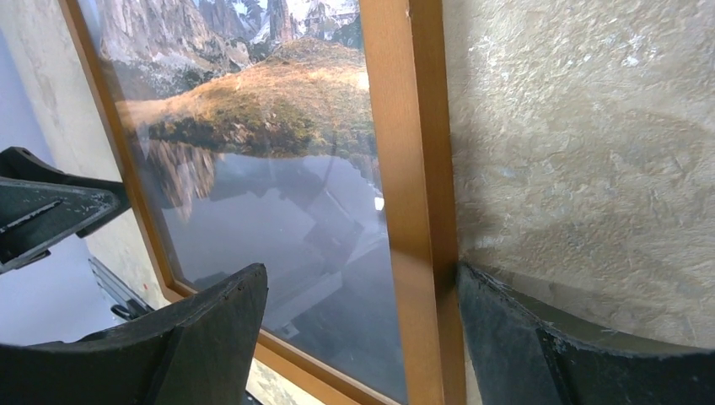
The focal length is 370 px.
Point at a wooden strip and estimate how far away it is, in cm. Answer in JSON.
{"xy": [403, 31], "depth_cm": 11.9}
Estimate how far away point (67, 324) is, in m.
0.706
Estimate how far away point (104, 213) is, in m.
0.277
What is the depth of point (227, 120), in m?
0.219
